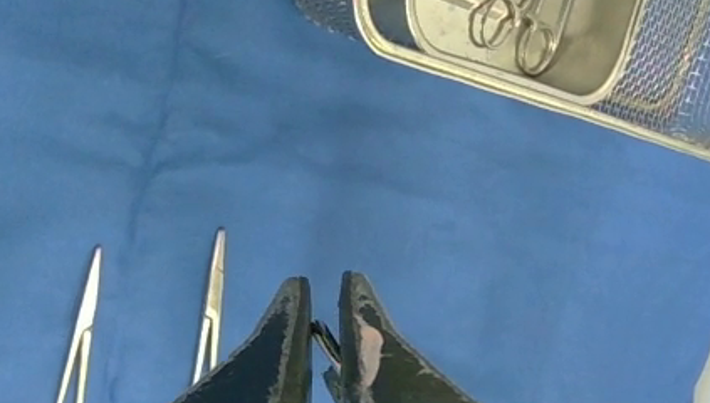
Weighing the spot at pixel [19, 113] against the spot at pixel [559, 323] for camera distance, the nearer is the spot at pixel [19, 113].
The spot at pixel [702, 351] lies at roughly 0.663 m from the camera.
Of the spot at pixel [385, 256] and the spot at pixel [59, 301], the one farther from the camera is the spot at pixel [385, 256].
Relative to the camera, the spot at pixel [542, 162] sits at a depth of 0.453 m.
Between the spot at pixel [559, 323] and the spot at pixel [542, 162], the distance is 0.130 m.
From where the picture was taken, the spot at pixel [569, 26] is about 0.417 m away.
